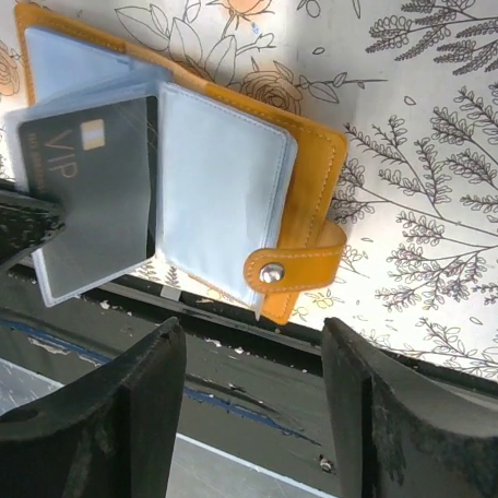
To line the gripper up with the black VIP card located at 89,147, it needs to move 6.0cm to the left.
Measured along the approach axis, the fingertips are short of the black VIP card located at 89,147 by 6.2cm.
